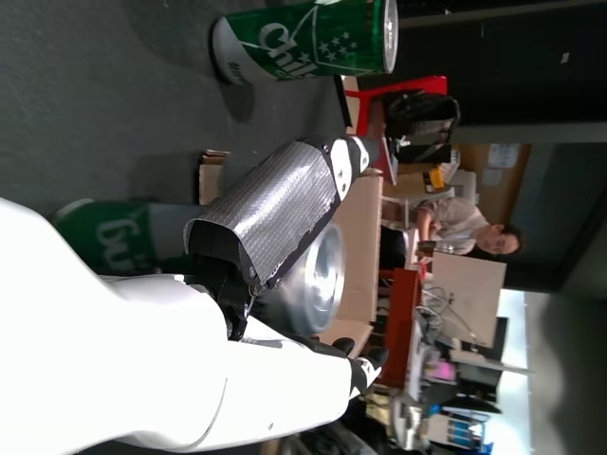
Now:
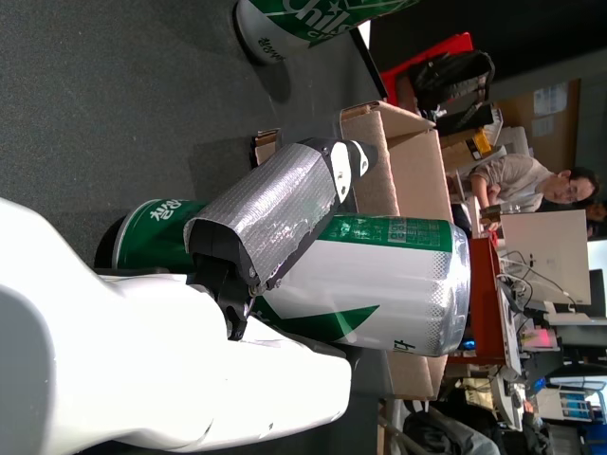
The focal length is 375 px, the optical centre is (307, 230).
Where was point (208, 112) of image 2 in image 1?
[160, 124]
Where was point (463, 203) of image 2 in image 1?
[405, 231]
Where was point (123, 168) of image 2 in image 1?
[57, 172]
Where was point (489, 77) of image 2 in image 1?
[454, 123]
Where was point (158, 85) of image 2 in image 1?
[114, 93]
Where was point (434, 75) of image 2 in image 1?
[406, 107]
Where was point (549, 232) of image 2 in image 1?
[471, 277]
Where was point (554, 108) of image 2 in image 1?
[505, 163]
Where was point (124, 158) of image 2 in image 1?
[60, 162]
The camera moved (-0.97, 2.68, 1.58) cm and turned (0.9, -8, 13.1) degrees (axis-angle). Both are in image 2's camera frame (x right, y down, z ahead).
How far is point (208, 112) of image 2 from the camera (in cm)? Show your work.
In image 1: (160, 124)
Lens distortion: small
Without the rotation = (160, 124) rotated by (-0.9, 8, -13.1) degrees = (199, 163)
Shift in y = 163 - 112 = 51 px
Pixels from centre = 163 - 230 = -67 px
Depth = (focal length * move down - pixels from centre * move ahead) / shift = (375 * 2.68 - (-67) * 1.58) / 51 = (1005 - (-105.86)) / 51 = 1110.86 / 51 = 21.8 cm
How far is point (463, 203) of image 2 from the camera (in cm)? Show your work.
In image 1: (405, 231)
Lens distortion: small
Without the rotation = (405, 231) rotated by (-0.9, 8, -13.1) degrees = (461, 208)
Shift in y = 208 - 203 = 5 px, too small to triangulate
Depth: about 208.4 cm
